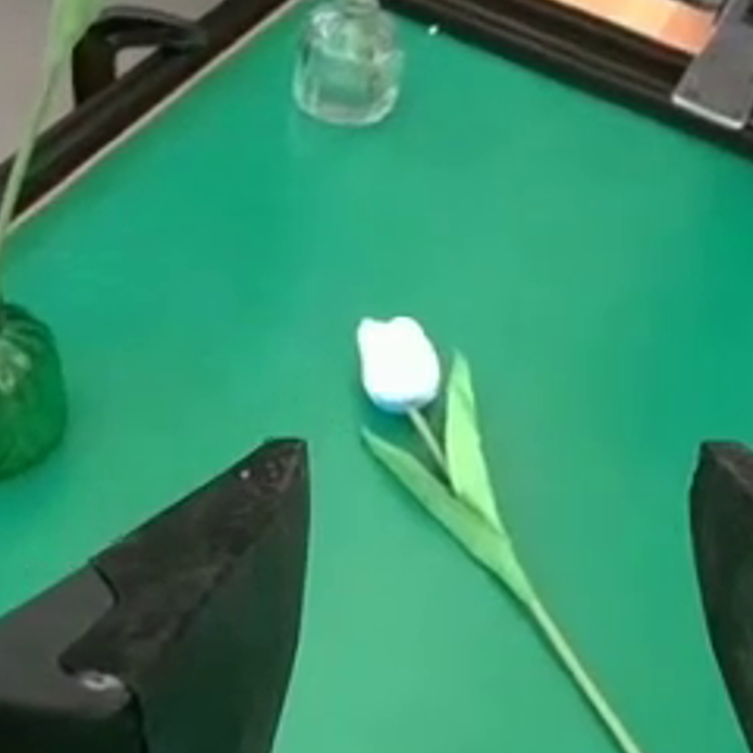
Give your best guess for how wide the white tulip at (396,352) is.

3.6 cm

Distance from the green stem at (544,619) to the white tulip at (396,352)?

13.7 cm

